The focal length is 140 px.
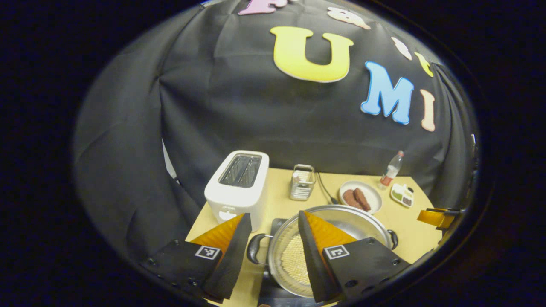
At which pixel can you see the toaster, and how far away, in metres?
(239, 187), 0.273 metres

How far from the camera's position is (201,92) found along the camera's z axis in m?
0.441

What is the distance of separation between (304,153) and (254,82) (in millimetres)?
390

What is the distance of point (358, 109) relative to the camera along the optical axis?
17.68 inches

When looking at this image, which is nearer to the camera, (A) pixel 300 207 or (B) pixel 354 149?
(A) pixel 300 207

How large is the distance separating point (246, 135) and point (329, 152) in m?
0.373

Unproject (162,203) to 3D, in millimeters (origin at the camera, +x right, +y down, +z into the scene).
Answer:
(-425, 216, 365)

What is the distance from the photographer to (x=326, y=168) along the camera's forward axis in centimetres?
63.3

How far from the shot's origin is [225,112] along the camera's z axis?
1.631 ft

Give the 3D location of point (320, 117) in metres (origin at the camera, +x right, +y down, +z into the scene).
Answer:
(0.183, -0.162, 0.488)

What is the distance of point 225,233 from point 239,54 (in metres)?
0.559

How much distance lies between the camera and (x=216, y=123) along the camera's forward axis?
526 mm

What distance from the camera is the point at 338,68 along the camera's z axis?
1.190ft

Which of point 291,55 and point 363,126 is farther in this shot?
point 363,126

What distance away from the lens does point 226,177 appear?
29.9 cm

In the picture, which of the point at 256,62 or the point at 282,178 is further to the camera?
the point at 282,178

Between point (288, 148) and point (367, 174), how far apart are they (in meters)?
0.509

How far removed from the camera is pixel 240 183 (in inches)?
11.28
